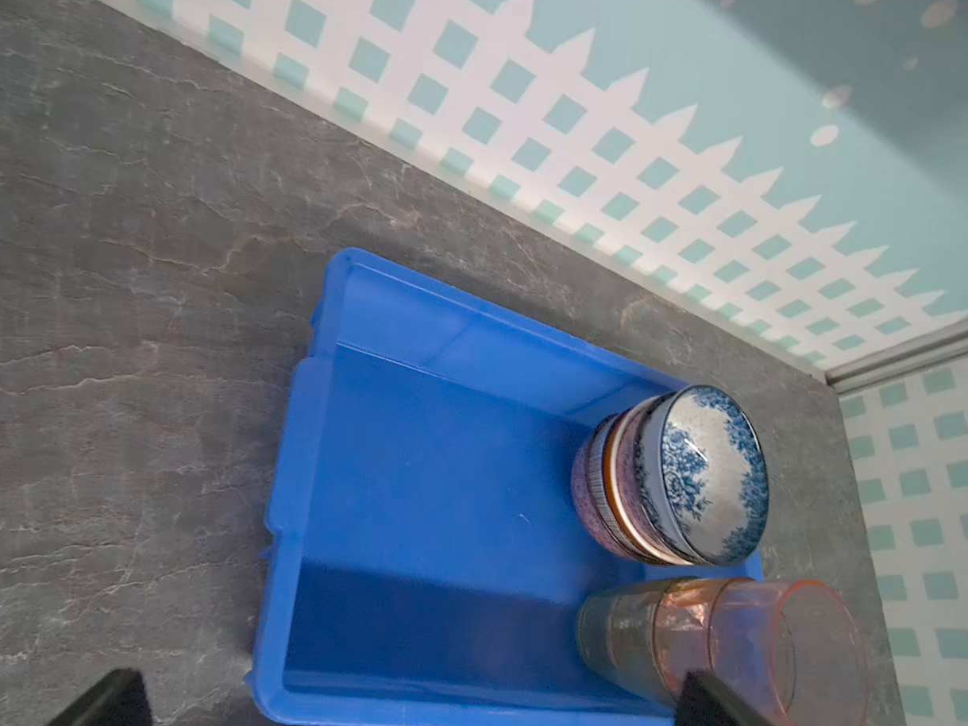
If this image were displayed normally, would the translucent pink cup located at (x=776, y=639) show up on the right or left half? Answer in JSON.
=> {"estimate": "right"}
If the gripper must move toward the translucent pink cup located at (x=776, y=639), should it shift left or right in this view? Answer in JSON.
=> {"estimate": "right"}
